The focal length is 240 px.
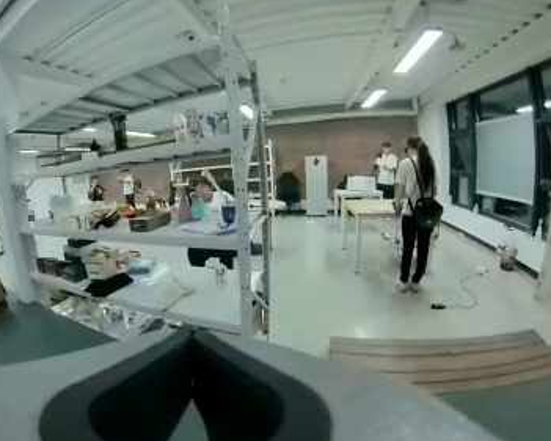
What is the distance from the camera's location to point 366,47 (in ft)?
9.692

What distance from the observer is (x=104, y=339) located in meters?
1.150

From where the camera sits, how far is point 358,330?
1.966 meters

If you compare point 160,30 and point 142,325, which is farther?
point 160,30

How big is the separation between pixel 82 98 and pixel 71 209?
0.980 metres

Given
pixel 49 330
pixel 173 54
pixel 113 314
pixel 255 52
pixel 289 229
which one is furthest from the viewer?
pixel 289 229

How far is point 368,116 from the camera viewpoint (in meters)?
5.367

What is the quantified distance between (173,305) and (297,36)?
10.182ft

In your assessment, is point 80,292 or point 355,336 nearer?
point 80,292

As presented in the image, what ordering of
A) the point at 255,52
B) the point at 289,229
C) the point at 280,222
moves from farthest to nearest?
1. the point at 280,222
2. the point at 289,229
3. the point at 255,52

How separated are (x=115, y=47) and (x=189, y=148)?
2302 mm

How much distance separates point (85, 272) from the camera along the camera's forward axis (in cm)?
133.5

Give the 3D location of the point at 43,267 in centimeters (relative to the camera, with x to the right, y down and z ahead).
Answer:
(-181.1, 42.1, 128.8)

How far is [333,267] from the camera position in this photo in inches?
126.21

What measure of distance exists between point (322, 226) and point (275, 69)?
317.7 cm

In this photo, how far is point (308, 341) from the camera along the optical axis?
183.6cm

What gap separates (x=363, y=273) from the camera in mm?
3013

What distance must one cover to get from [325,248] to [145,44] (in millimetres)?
3765

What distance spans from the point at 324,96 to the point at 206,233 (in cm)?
508.3

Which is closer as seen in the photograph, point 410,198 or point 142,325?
point 142,325

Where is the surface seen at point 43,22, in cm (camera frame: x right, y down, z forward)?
(-156.0, -151.8, 85.2)

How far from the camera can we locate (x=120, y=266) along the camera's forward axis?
1.506 m

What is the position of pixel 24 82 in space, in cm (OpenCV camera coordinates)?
(-308.7, -187.3, 164.5)
